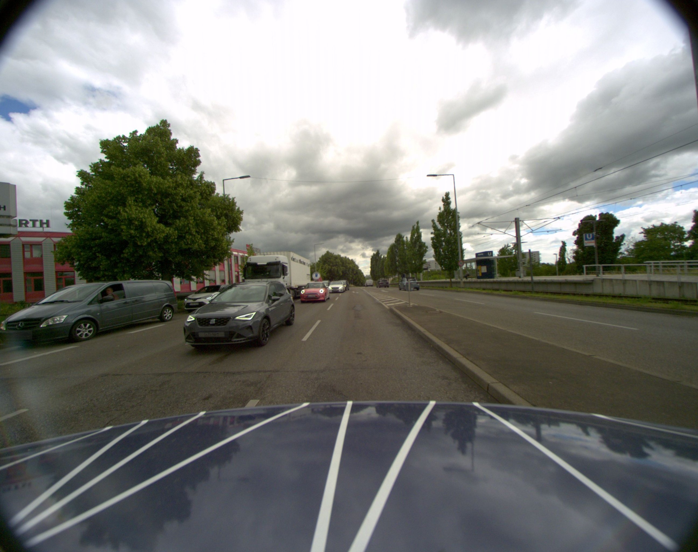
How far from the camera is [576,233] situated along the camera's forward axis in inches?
1656

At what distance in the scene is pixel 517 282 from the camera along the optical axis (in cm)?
2295

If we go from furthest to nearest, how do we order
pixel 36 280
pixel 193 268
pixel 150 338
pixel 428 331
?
pixel 36 280
pixel 193 268
pixel 150 338
pixel 428 331

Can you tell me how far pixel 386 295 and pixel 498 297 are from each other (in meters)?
8.96

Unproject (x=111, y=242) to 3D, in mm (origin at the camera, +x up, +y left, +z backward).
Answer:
(1868, 12386, -12680)

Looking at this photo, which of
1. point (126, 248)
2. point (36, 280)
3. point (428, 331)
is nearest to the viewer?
point (428, 331)

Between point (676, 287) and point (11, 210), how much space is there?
38653 mm

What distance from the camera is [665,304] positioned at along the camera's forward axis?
10962 mm

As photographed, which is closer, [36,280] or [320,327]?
[320,327]

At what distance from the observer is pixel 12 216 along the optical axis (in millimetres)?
15494

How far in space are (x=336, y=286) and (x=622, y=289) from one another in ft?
75.4

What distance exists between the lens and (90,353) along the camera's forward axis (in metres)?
6.24

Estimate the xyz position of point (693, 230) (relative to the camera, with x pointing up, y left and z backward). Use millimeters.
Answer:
(5708, -41081, -29318)

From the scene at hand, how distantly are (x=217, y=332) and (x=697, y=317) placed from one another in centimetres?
1336

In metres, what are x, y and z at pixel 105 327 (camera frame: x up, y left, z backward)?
(-1.57, 7.97, -7.99)

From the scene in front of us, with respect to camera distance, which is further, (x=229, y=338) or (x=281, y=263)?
(x=281, y=263)

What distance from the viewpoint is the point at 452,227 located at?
2573cm

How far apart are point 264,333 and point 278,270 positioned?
11.5 meters

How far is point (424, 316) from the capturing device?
910 centimetres

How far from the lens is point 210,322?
203 inches

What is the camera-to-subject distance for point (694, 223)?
29.5 metres

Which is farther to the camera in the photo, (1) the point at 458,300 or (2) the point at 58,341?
(1) the point at 458,300

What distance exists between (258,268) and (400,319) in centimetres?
1216
